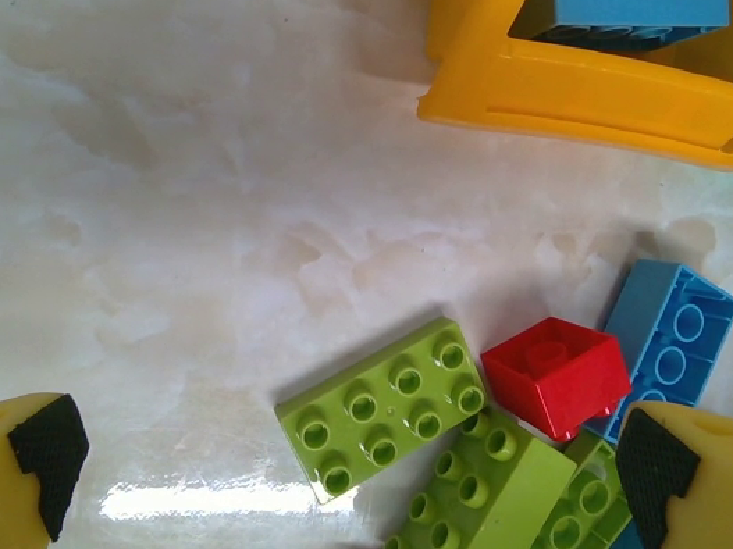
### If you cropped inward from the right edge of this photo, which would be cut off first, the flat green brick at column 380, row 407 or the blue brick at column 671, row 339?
The blue brick.

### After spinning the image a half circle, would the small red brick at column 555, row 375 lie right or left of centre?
Left.

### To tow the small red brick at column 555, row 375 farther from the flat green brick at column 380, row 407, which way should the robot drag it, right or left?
Right.

